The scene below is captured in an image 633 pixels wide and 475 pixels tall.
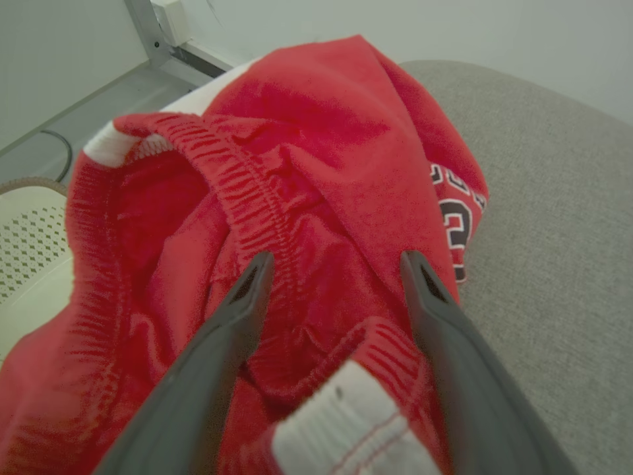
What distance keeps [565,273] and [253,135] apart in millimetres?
154

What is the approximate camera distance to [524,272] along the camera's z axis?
14.5 centimetres

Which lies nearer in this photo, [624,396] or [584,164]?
[624,396]

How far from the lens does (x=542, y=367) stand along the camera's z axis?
121 millimetres

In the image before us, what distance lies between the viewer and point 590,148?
20.6cm

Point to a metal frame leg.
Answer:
(141,30)

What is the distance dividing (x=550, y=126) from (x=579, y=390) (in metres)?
0.187

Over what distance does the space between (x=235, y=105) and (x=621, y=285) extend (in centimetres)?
19.2

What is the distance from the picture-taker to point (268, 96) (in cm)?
13.1

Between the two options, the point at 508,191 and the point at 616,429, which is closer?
the point at 616,429

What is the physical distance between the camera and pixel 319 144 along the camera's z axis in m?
0.125

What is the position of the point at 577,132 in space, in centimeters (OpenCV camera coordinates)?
(18.9, -7.6, 21.8)

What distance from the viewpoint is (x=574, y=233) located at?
158mm

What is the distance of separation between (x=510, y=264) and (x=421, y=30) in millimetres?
406

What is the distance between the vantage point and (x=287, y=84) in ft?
0.417

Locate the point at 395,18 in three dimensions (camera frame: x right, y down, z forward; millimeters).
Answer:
(111, -306, 433)

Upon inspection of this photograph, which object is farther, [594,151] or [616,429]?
[594,151]

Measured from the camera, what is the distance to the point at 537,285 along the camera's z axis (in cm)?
14.1

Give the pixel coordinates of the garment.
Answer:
[306, 198]
